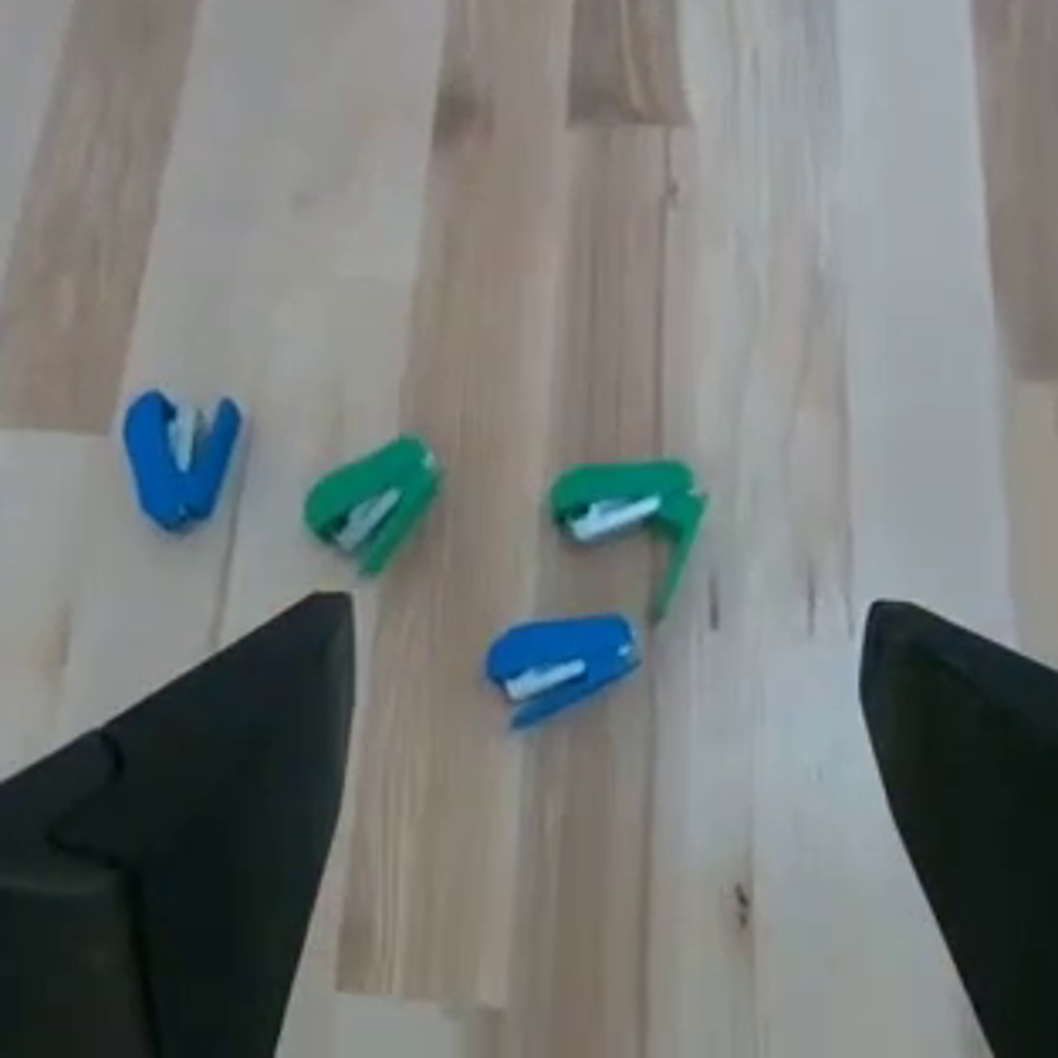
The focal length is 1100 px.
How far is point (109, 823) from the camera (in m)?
0.063
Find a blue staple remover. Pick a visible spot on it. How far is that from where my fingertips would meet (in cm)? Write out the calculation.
Where the fingertips would meet: pixel (616, 641), depth ≈ 10.9 cm
Blue staple remover: pixel (556, 657), depth ≈ 28.4 cm
Ahead = object depth - fingertip depth = 28.4 - 10.9 = 17.5 cm
Right of the fingertips ≈ 0.1 cm
Down from the fingertips ≈ 3.4 cm
Straight-line distance = √(ahead² + right² + down²) = √(17.5² + 0.1² + 3.4²) = 17.8 cm
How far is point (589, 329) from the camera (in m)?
0.332
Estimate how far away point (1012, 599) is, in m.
0.298
